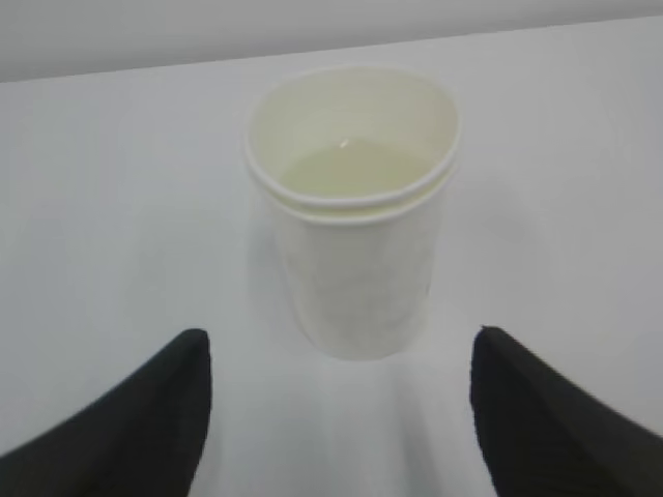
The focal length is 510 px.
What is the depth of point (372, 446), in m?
0.167
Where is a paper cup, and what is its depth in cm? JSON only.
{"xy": [352, 229], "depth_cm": 13.6}
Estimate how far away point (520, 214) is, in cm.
24.5
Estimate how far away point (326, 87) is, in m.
0.184
